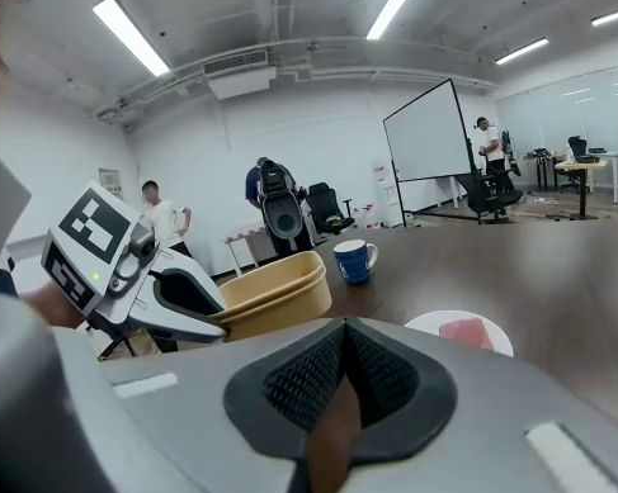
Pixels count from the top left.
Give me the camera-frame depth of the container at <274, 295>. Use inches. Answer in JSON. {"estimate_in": 8.5}
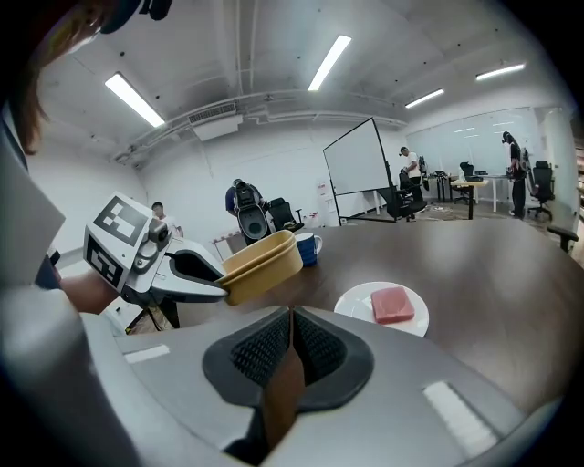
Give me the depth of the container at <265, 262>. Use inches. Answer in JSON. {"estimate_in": 7.8}
